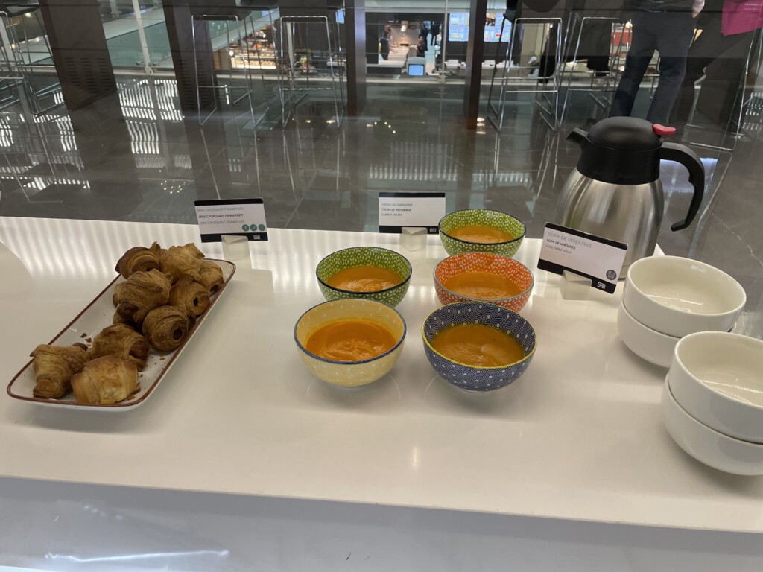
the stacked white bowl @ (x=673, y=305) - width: 12cm
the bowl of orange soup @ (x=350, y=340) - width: 12cm
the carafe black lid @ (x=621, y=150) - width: 10cm
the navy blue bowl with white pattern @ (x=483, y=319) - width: 12cm
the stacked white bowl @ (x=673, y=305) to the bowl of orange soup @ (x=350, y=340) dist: 37cm
